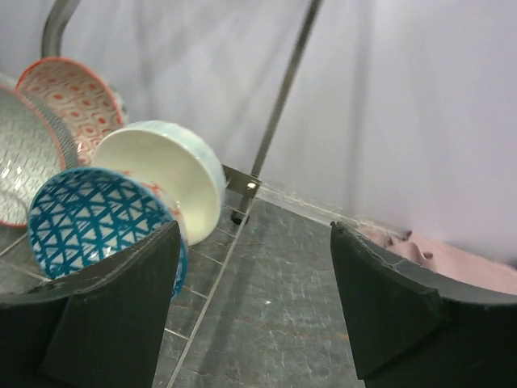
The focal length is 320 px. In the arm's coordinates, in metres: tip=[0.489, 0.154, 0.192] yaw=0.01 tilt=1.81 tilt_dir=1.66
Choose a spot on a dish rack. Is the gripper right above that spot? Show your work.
Dish rack: pixel (243, 183)
Where the gripper would land: (189, 386)
Offset right in the picture ≈ 0.018 m
Offset up in the picture ≈ 0.191 m
Picture right, in the arm's axes = (cos(yaw), sin(yaw)) = (cos(0.01), sin(0.01)) = (1.000, 0.010)
Picture up, in the arm's axes = (-sin(yaw), cos(yaw)) = (-0.010, 1.000)
Move = offset right * picture right + offset up * picture up = 0.018 * (1.000, 0.010) + 0.191 * (-0.010, 1.000) = (0.016, 0.191) m
Goal = tip + move = (0.489, 0.154) + (0.016, 0.191) = (0.505, 0.345) m
Distance to move = sqrt(0.016^2 + 0.191^2) = 0.192 m
Lined up (within 0.02 m)? 0.192 >= 0.02, so no
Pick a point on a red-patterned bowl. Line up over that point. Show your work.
Red-patterned bowl: pixel (77, 94)
Where the gripper would land: (189, 386)
Offset right in the picture ≈ -0.179 m
Offset up in the picture ≈ 0.226 m
Picture right, in the arm's axes = (cos(yaw), sin(yaw)) = (cos(0.01), sin(0.01)) = (1.000, 0.010)
Picture up, in the arm's axes = (-sin(yaw), cos(yaw)) = (-0.010, 1.000)
Move = offset right * picture right + offset up * picture up = -0.179 * (1.000, 0.010) + 0.226 * (-0.010, 1.000) = (-0.181, 0.224) m
Goal = tip + move = (0.489, 0.154) + (-0.181, 0.224) = (0.308, 0.378) m
Distance to move = sqrt((-0.181)^2 + 0.224^2) = 0.288 m
Lined up already (within 0.02 m)? 0.288 >= 0.02, so no
